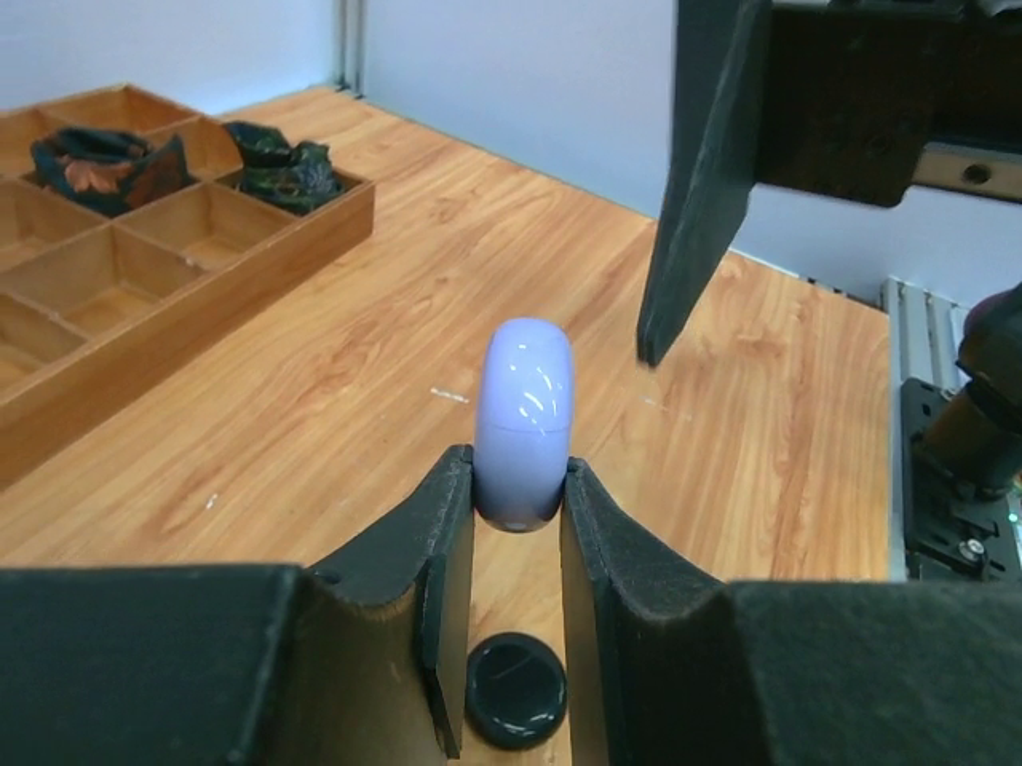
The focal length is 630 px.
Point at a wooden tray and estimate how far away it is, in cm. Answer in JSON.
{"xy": [112, 302], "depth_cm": 40.9}
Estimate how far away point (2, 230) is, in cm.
41.7
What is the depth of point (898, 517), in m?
0.416
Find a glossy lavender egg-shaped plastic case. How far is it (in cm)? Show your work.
Position in the image: (527, 390)
Opposite edges: (516, 531), (530, 319)
Size in pixels = sqrt((530 - 516)**2 + (531 - 319)**2) = 212 px
Physical size ~ 4.6 cm
Distance from the camera = focal length * physical size / size in pixels = 630 * 4.6 / 212 = 13.7 cm
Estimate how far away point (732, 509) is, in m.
0.391
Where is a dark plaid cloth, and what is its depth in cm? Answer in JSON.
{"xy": [112, 171], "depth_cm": 39.5}
